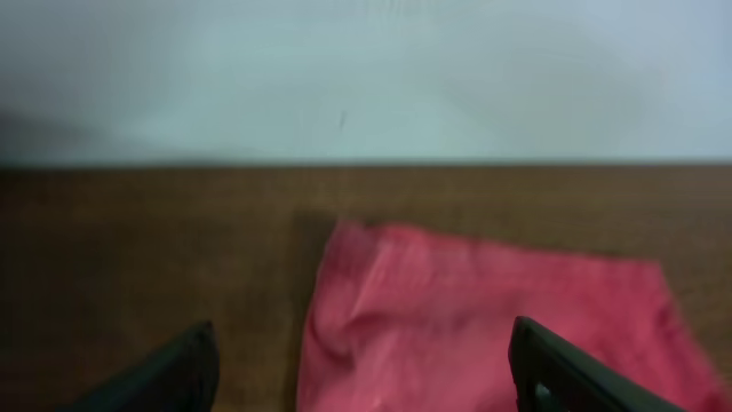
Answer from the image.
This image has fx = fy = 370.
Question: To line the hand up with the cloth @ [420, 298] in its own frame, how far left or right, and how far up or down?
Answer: It's 0.027 m to the right and 0.045 m down in the gripper's frame.

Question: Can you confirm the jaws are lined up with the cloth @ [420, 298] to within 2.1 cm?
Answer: no

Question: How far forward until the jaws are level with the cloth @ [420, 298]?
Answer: I'd say 0.069 m.

